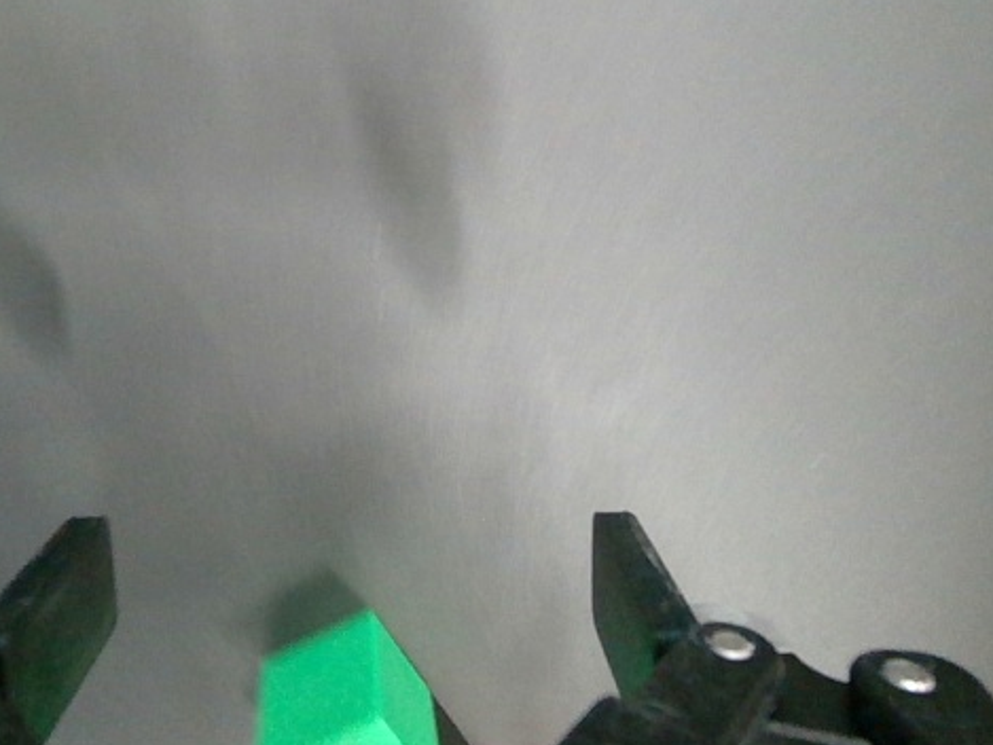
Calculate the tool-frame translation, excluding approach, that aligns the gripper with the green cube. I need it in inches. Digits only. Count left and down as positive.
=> [0.2, 1.6]
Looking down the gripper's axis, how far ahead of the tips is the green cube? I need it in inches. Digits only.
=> 0.9
